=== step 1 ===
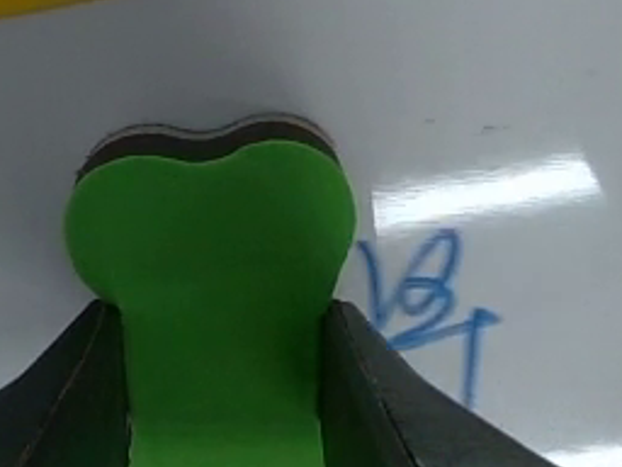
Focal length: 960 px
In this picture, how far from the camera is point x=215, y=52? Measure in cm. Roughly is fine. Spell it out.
Fifteen centimetres.

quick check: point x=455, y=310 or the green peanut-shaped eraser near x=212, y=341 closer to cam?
The green peanut-shaped eraser near x=212, y=341.

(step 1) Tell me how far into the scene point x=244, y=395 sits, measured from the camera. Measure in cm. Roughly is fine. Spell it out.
Fourteen centimetres.

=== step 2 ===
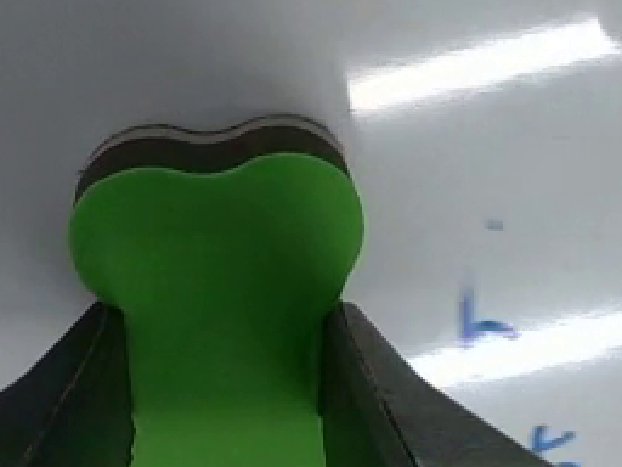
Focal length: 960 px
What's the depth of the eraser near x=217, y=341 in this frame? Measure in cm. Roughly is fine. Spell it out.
Fourteen centimetres.

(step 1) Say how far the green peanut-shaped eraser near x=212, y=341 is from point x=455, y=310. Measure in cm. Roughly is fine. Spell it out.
Five centimetres.

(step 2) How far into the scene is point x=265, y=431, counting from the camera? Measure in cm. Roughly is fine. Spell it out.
Fifteen centimetres.

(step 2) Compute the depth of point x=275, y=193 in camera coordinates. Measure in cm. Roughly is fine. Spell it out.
Thirteen centimetres.

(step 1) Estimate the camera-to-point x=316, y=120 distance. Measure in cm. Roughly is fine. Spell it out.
Fifteen centimetres.

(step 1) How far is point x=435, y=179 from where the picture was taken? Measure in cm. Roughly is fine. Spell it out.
Sixteen centimetres.

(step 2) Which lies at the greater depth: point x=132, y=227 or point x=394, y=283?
Point x=394, y=283.

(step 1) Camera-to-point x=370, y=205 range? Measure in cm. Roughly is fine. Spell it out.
Sixteen centimetres.

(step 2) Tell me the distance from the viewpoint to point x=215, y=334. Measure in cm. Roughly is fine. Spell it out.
Fourteen centimetres.

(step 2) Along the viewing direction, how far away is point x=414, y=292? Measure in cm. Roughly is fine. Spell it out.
Seventeen centimetres.

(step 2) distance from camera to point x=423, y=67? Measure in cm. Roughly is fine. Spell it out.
Fourteen centimetres.

